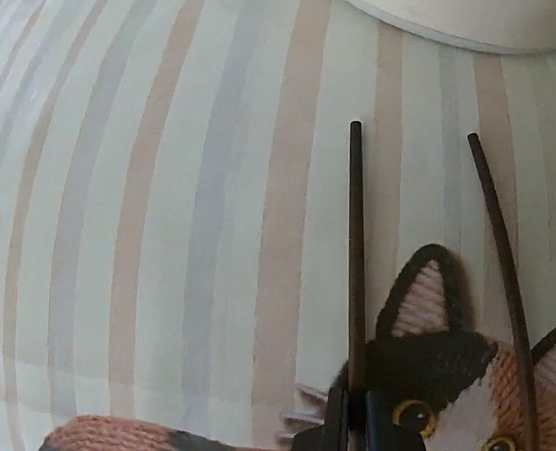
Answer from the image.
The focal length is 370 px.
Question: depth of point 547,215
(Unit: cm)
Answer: Approximately 12.8 cm.

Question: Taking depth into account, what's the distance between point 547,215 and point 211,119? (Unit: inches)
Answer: 5.7 in

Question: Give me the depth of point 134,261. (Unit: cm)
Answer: Approximately 13.1 cm.

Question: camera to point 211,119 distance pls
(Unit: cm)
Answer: It's about 14.0 cm away.

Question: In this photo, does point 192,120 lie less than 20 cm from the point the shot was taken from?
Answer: Yes

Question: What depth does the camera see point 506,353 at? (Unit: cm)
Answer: Roughly 11.6 cm.

